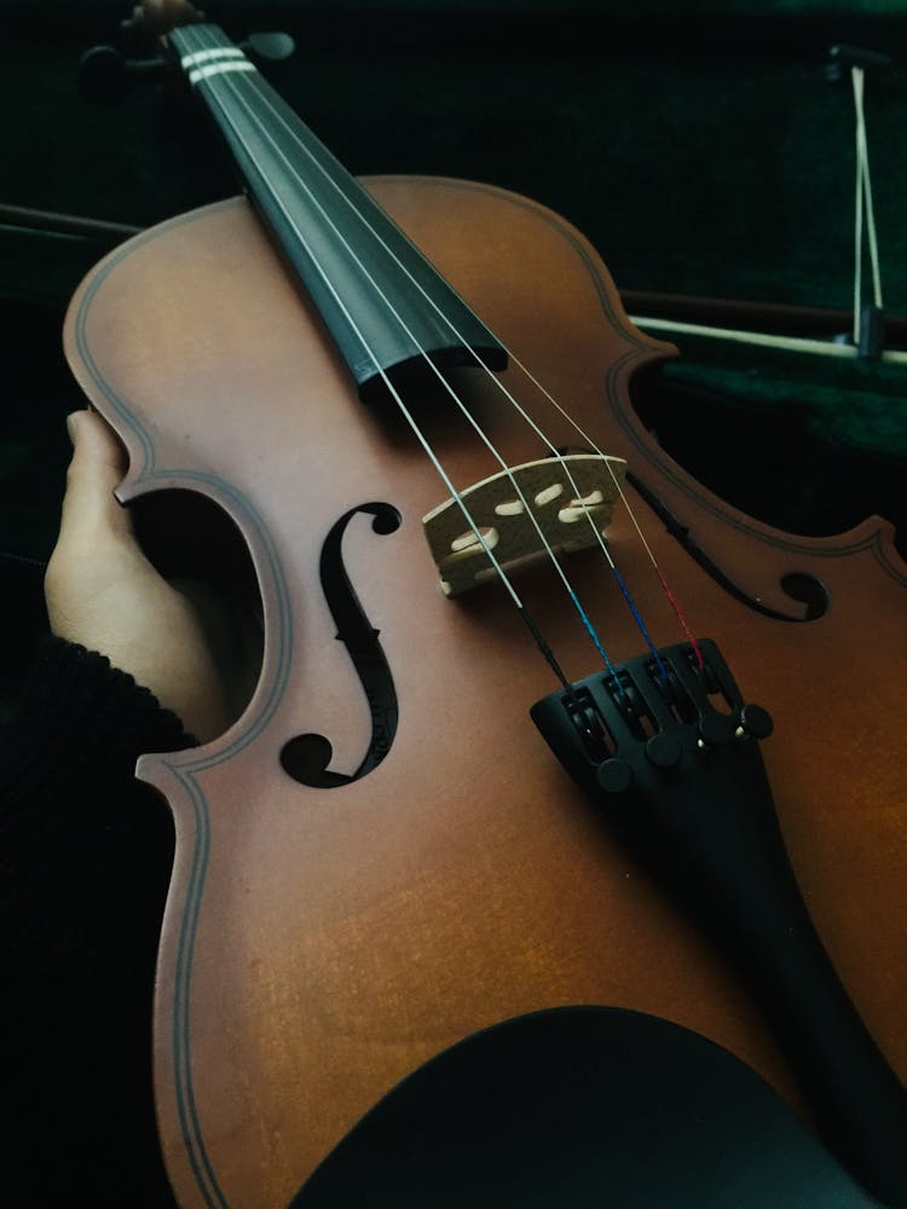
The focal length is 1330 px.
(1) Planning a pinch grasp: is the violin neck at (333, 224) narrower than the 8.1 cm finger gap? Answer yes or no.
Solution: yes
